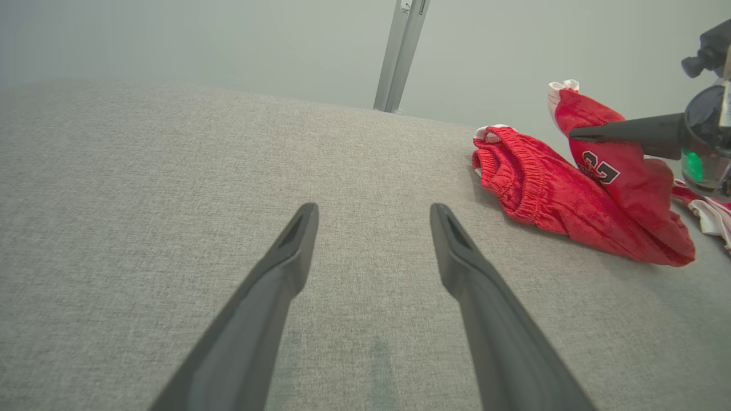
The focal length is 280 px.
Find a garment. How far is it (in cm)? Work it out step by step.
Position in the image: (551, 197)
Endpoints: (475, 146), (651, 262)
Size in the image = sqrt((651 - 475)^2 + (262 - 146)^2) = 211 px
Actual size: about 18.3 cm
Distance from the camera = focal length * actual size / size in the image = 280 * 18.3 / 211 = 24.3 cm
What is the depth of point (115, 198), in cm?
18.6
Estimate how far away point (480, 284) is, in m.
0.07
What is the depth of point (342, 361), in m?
0.14
